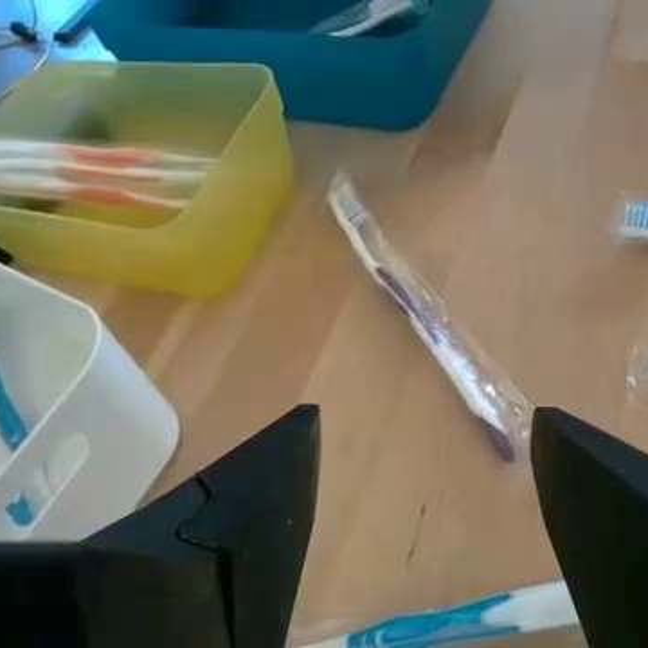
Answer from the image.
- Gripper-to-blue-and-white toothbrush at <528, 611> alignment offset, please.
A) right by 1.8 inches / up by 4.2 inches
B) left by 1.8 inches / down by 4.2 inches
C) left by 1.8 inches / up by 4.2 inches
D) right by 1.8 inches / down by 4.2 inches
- D
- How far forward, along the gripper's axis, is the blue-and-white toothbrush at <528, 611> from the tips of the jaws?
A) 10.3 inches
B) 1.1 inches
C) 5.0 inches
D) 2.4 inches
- D
